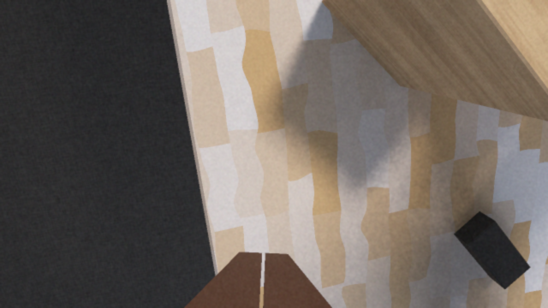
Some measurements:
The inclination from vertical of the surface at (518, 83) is 0 deg.
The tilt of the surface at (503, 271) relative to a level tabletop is 0 deg.
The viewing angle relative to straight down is 20 deg.
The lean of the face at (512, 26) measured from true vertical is 90 deg.
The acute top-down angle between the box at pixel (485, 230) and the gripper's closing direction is 45 deg.
